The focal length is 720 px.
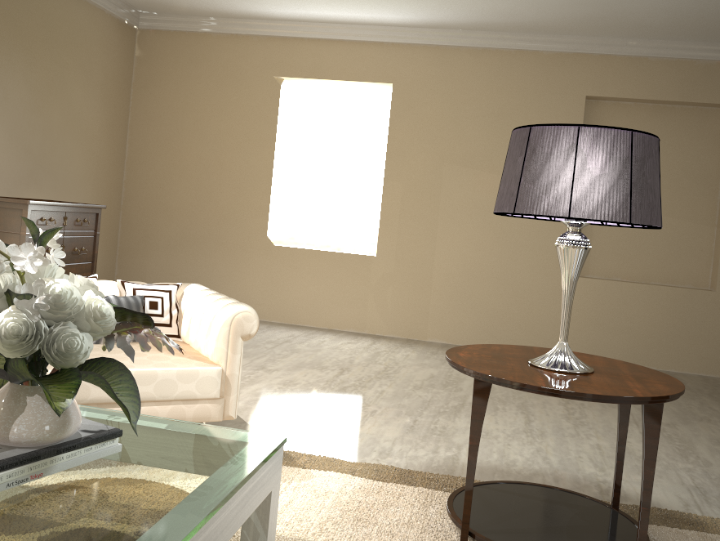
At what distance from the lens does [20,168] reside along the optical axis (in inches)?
183

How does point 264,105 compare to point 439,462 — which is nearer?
point 439,462

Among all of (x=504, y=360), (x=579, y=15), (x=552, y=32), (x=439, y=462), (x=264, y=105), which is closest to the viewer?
(x=504, y=360)

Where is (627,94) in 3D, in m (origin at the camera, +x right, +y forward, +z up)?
(1.95, 5.20, 1.28)

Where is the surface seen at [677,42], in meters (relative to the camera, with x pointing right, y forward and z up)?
(2.27, 5.09, 1.63)

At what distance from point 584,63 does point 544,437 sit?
314 centimetres

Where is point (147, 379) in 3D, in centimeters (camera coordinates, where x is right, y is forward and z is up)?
(-68, 233, -35)

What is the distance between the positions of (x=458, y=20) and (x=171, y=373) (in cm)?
373

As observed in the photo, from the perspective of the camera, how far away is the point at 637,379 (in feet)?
6.73

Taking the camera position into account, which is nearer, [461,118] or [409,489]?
[409,489]

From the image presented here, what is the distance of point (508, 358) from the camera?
7.20 feet

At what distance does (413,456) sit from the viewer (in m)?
2.80

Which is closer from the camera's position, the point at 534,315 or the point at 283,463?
the point at 283,463

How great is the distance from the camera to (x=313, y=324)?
5726 millimetres

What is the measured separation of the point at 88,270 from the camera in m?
4.79

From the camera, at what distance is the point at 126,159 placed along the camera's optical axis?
19.5 ft

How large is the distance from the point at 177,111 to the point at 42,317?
15.4 ft

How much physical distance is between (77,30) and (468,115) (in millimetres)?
2900

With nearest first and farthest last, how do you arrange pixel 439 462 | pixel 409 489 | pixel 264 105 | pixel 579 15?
pixel 409 489, pixel 439 462, pixel 579 15, pixel 264 105

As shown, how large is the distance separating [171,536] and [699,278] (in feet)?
16.0

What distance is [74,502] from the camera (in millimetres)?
6836

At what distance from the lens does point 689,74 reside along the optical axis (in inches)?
202

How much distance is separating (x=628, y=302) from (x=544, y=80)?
1.75 m
